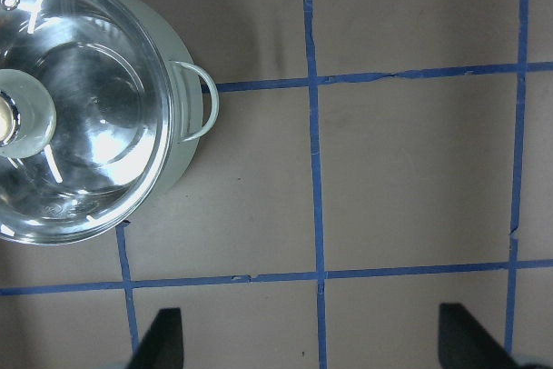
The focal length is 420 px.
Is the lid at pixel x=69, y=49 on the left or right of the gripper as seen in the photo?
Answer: Looks like left.
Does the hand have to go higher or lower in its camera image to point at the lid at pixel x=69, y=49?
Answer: I'd say up.
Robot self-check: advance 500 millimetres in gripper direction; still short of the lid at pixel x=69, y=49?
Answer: no
